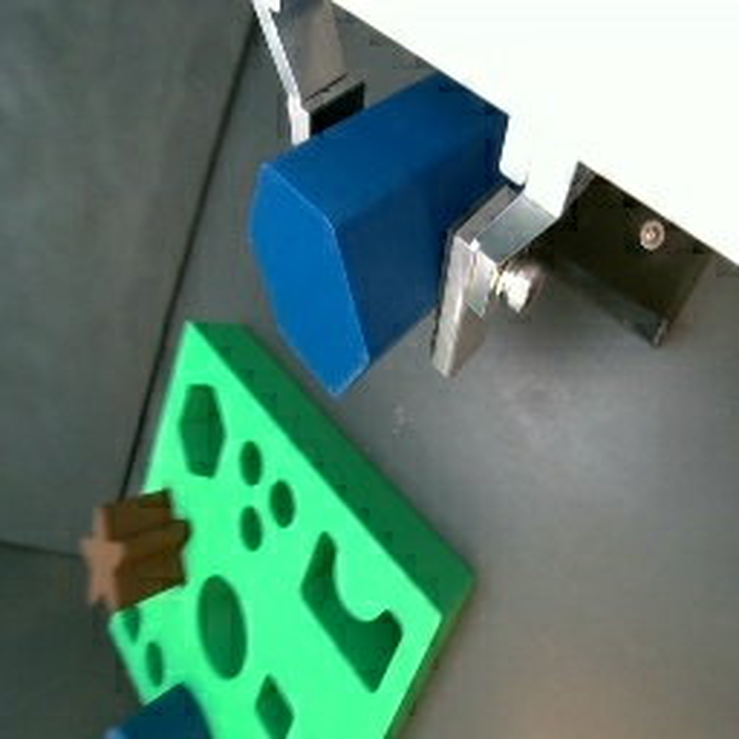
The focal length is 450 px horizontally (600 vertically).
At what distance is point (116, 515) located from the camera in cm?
30.7

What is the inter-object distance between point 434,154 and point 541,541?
0.18 meters

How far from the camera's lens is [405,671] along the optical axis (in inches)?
9.03

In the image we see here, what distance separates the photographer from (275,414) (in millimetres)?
288

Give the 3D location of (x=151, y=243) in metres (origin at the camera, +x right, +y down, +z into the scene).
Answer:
(-0.181, -0.084, 0.389)

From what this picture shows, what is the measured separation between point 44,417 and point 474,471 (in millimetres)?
399

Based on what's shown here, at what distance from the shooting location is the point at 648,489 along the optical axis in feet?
0.70

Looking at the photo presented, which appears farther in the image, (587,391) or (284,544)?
(284,544)

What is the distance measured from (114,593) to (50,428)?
203 millimetres

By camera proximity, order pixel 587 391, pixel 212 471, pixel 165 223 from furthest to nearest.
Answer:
pixel 165 223, pixel 212 471, pixel 587 391

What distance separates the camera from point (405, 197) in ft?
0.38

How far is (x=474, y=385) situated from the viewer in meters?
0.26

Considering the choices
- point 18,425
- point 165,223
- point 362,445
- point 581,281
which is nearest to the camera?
point 581,281

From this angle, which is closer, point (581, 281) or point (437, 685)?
point (581, 281)

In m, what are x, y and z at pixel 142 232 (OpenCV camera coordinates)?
(-0.187, -0.090, 0.385)

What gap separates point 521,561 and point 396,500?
76mm

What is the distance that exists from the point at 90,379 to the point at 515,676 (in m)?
0.40

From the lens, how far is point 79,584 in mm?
464

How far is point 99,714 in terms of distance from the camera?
1.317 ft

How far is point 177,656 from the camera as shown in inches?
13.31

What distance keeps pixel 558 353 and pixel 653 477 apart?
2.42 inches

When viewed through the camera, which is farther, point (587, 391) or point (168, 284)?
point (168, 284)

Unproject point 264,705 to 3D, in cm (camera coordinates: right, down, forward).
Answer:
(-6.4, 16.5, 29.6)
